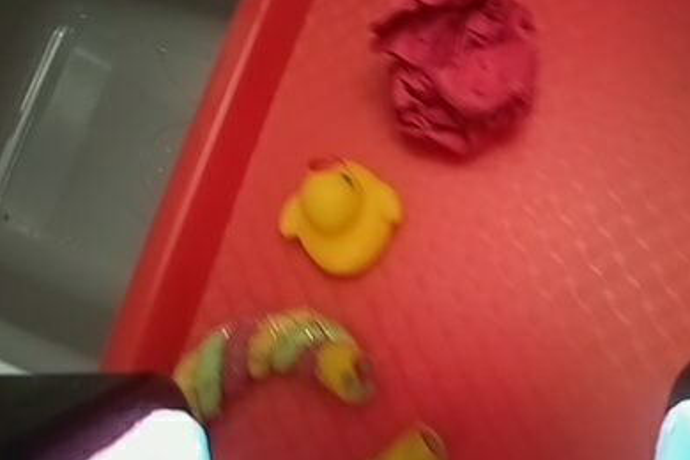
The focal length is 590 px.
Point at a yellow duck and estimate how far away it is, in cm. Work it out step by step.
Pixel: (344, 213)
Endpoints: (301, 187), (383, 248)
Size in the image = √((383 − 301)² + (248 − 187)²) = 102 px
Physical size ≈ 3.1 cm
Depth = focal length × physical size / size in the image = 590 × 3.1 / 102 = 17.9 cm
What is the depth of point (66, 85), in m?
0.259
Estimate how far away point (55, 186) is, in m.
0.252
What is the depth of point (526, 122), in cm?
19.1
